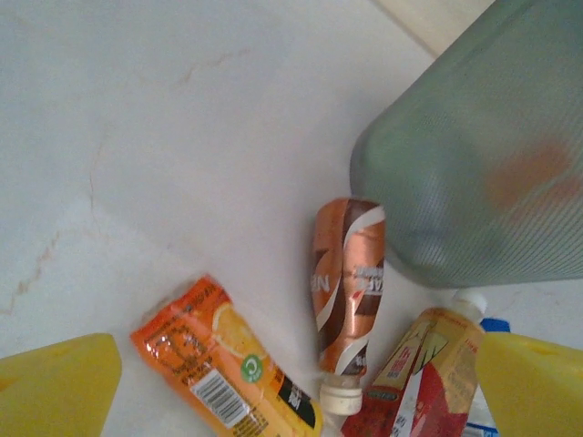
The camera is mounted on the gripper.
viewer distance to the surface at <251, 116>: 34.2 cm
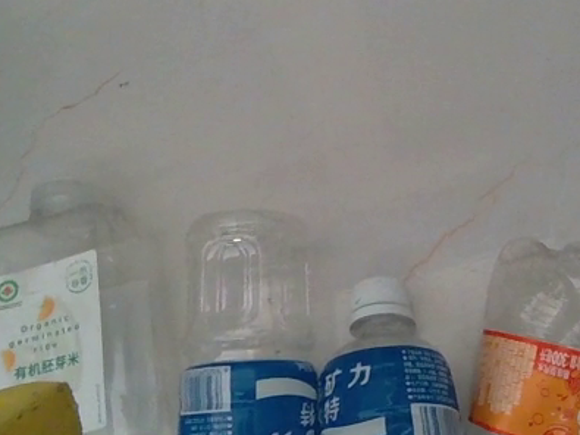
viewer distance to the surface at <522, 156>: 31.6 cm
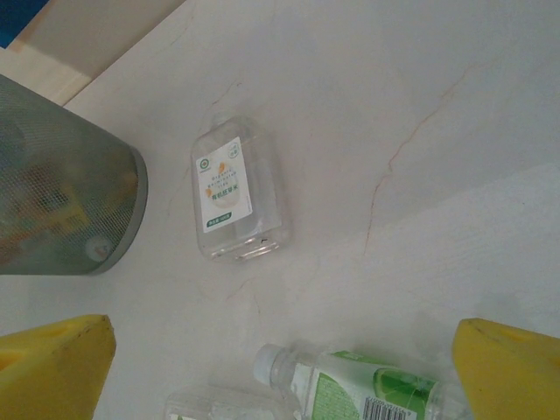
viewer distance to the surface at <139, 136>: 53.0 cm
